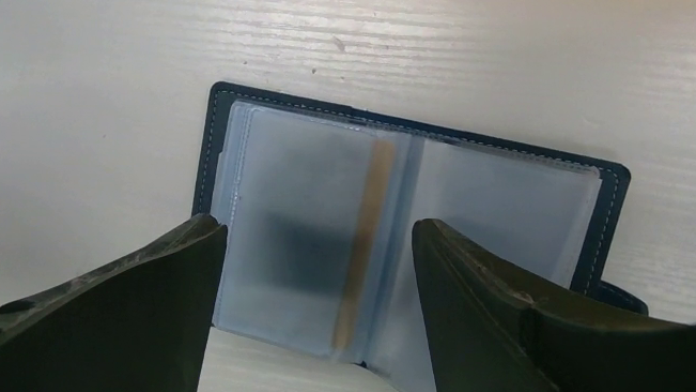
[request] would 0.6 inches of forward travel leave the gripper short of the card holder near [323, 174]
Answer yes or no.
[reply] yes
